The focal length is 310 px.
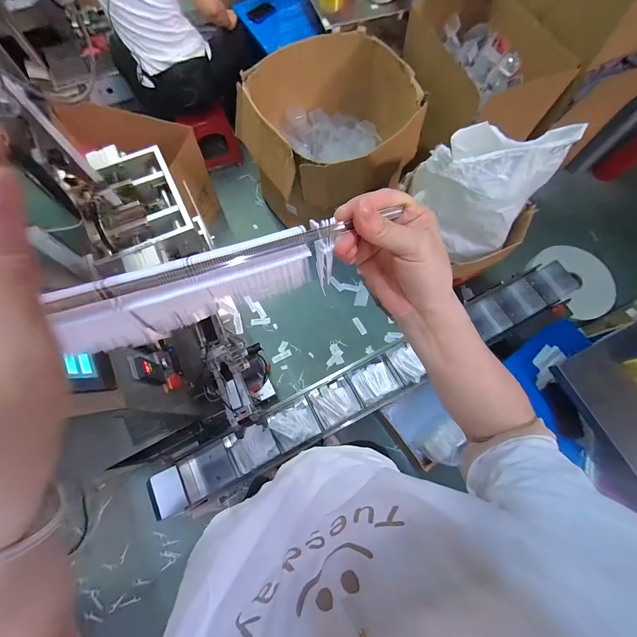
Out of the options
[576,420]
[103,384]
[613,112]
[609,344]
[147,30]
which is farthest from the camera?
[613,112]

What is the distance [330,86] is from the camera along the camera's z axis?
1.462 metres

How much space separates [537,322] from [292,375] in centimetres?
97.8

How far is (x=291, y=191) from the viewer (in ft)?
4.067

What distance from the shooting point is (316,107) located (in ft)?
5.059

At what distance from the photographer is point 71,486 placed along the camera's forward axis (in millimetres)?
1098

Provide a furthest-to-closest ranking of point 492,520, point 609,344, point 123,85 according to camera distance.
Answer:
point 123,85 → point 609,344 → point 492,520

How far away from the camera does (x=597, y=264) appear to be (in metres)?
1.417

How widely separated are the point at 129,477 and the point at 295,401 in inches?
28.38

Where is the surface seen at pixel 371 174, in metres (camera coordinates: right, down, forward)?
(0.201, -0.547, 1.165)

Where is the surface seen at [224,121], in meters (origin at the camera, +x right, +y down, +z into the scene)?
(-0.483, -1.010, 1.566)

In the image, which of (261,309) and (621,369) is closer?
(621,369)

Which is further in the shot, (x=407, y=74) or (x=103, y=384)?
(x=407, y=74)

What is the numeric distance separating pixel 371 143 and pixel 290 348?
110.8cm

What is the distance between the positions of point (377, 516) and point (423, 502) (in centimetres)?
5.2

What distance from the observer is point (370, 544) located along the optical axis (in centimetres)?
23.6

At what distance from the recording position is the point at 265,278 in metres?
1.446

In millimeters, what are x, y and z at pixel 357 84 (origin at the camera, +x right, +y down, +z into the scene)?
(181, -1087, 1421)

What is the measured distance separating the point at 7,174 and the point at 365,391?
39.57 inches

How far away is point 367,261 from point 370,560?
233 mm

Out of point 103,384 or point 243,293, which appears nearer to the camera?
point 103,384

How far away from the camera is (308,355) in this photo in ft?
4.671

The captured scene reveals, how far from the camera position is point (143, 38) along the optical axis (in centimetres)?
126.0
